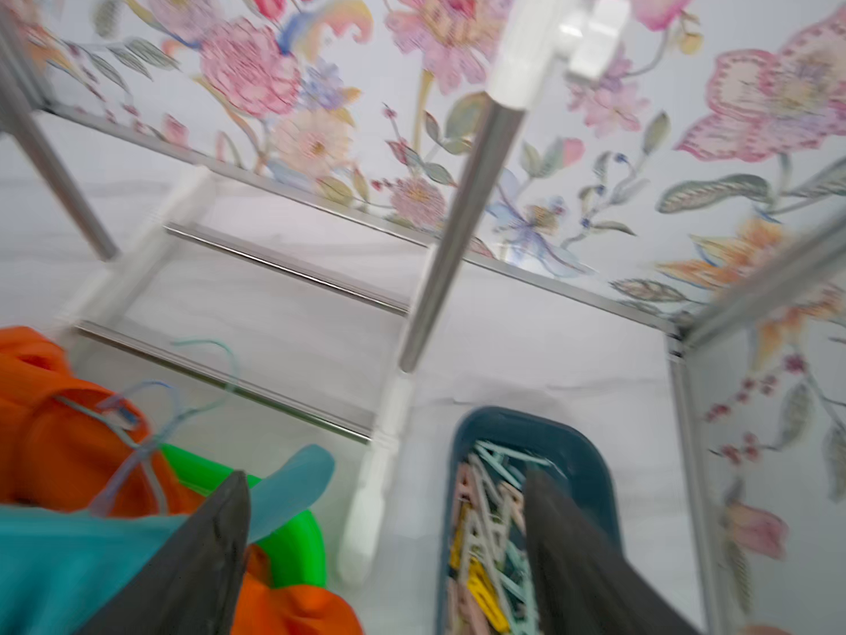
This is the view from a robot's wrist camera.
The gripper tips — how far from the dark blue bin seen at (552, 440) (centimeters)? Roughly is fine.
39 centimeters
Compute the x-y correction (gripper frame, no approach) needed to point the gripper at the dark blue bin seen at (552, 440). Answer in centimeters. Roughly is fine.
18 centimeters to the right; 25 centimeters down
